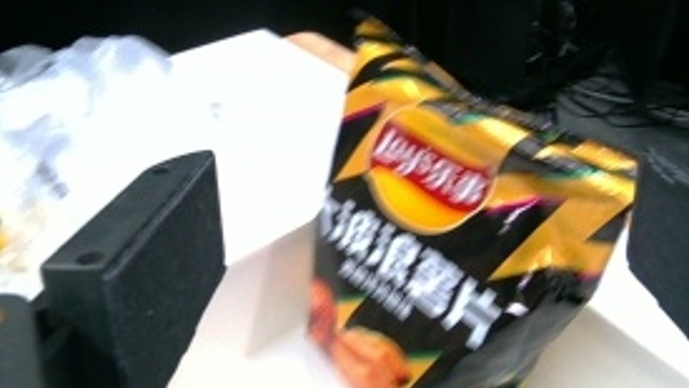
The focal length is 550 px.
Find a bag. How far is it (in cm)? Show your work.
Position in the image: (464, 254)
Opposite edges: (328, 191), (577, 309)
Size in pixels = sqrt((577 - 328)**2 + (309 - 191)**2) = 276 px
True size ~ 12.3 cm
Distance = focal length * true size / size in pixels = 550 * 12.3 / 276 = 24.5 cm
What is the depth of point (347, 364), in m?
0.268
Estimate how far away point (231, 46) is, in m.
0.708
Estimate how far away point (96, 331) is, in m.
0.063
